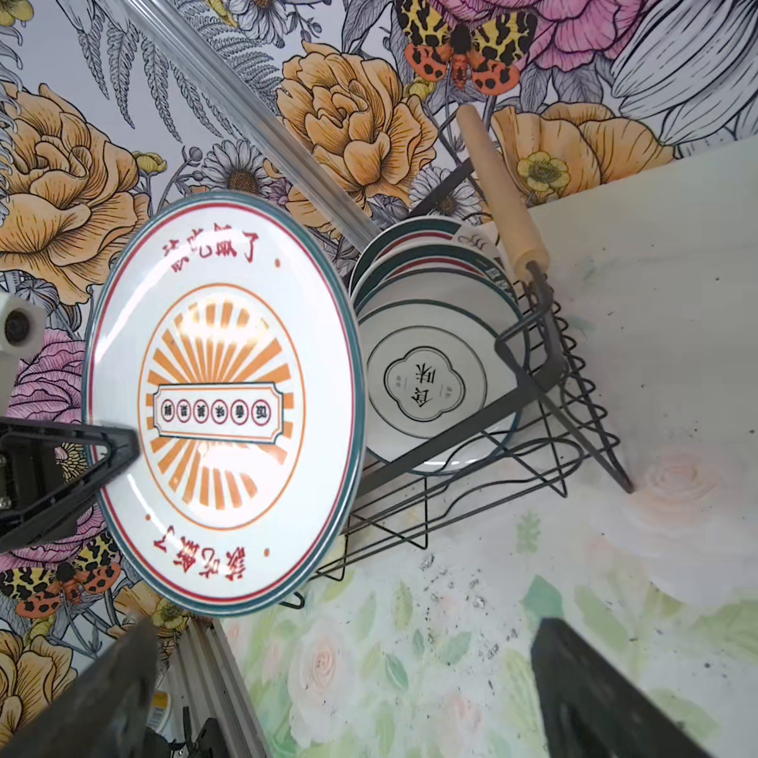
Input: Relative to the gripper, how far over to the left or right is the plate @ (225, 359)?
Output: left: 5.4 centimetres
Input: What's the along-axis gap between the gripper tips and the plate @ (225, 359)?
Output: 12.5 centimetres
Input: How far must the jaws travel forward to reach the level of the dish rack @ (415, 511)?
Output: 30.1 centimetres
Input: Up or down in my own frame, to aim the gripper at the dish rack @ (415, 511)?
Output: down
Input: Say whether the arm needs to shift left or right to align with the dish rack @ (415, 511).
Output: right
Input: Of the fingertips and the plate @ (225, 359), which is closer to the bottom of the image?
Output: the fingertips
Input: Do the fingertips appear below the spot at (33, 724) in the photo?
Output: no
